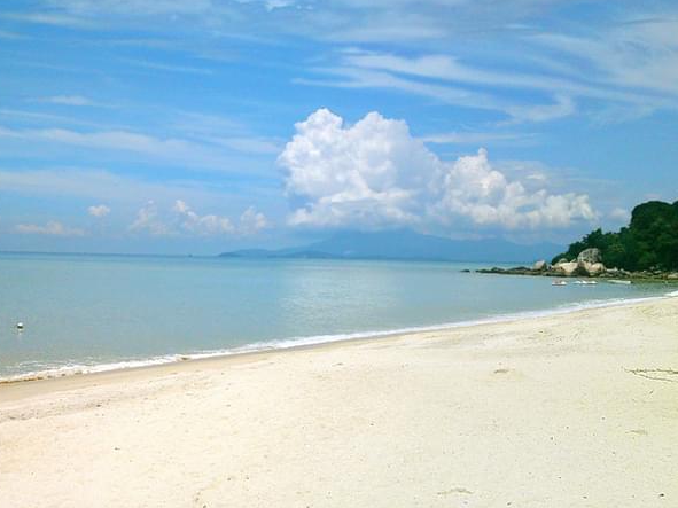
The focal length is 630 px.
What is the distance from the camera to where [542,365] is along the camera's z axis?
13.4 meters

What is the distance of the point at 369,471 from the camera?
7.11m

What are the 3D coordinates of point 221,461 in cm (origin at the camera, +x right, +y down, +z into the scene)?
(-143, 253, 762)

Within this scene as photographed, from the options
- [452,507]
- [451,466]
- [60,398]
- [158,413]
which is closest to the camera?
[452,507]

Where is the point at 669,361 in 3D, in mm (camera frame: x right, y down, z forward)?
(6649, 2177, 12841)

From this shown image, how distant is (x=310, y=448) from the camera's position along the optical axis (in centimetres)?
799

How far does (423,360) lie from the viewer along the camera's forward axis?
1517 cm

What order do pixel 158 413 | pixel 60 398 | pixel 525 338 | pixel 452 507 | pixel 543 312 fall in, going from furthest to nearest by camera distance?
pixel 543 312 > pixel 525 338 > pixel 60 398 > pixel 158 413 > pixel 452 507

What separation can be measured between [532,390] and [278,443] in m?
4.87

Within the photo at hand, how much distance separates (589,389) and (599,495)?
479 cm

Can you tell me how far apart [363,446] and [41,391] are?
9.40 meters

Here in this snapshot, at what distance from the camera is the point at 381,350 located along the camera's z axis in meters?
18.0

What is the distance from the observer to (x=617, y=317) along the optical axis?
25.5 m

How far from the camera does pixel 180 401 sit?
11143mm

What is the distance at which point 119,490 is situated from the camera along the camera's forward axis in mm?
6774

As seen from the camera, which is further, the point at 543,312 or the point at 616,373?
the point at 543,312

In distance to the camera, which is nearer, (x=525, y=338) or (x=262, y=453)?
(x=262, y=453)

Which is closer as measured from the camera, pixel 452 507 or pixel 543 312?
pixel 452 507

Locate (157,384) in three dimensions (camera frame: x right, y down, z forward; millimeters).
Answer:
(-4030, 2911, 13871)

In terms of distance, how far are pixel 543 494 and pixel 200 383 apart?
8.67 meters

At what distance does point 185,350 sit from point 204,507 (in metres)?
16.4

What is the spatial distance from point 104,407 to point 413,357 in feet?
25.3

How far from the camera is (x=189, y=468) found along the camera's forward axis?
7404 mm
